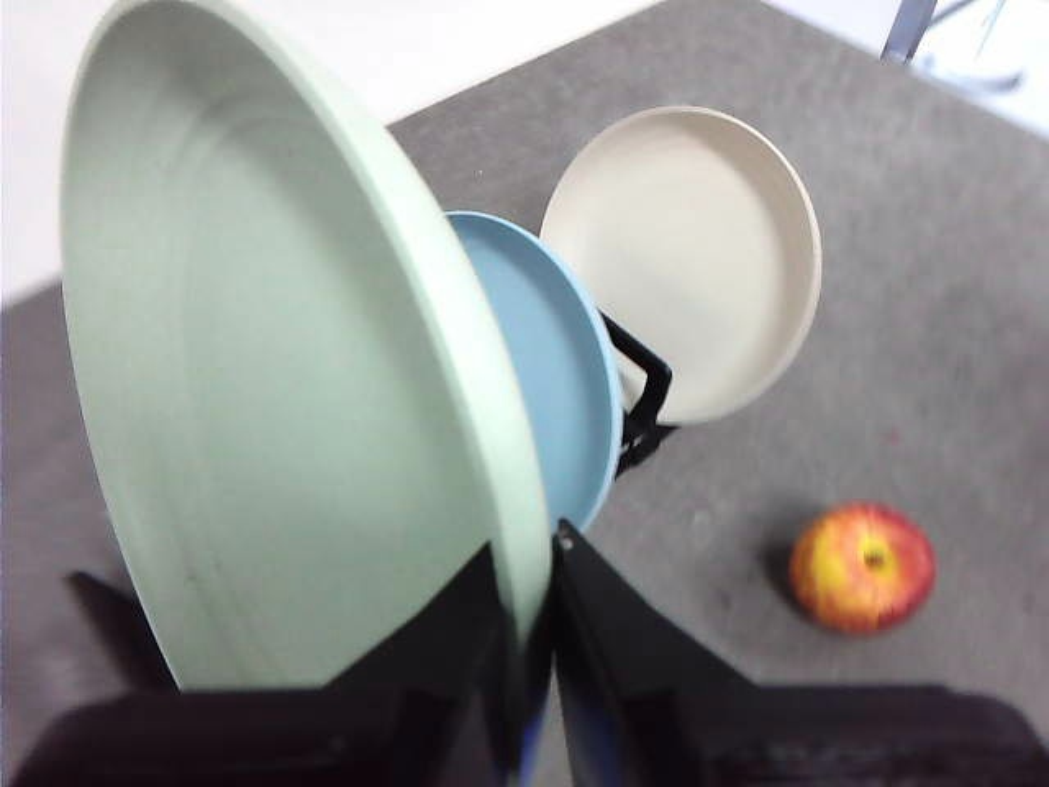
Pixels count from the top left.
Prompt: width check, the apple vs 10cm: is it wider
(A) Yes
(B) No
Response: B

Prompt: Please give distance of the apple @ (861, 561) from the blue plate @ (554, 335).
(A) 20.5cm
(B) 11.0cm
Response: A

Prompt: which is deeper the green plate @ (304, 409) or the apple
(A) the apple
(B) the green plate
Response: A

